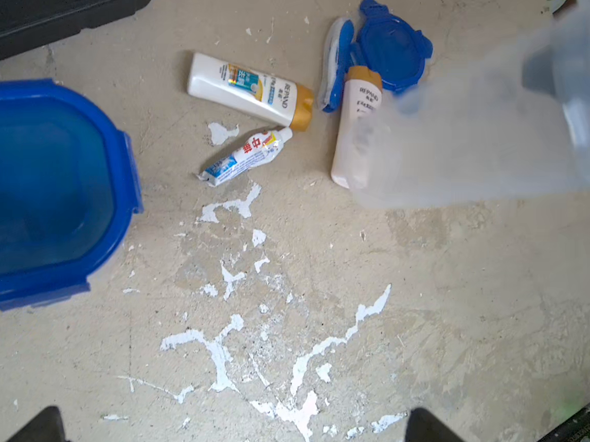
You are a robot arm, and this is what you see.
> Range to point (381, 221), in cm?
37.9 centimeters
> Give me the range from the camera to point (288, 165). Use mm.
345 millimeters
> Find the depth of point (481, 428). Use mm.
382 millimeters
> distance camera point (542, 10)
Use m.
0.578 meters
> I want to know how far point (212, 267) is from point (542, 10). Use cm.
59.8 centimeters
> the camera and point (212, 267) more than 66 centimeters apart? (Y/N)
N
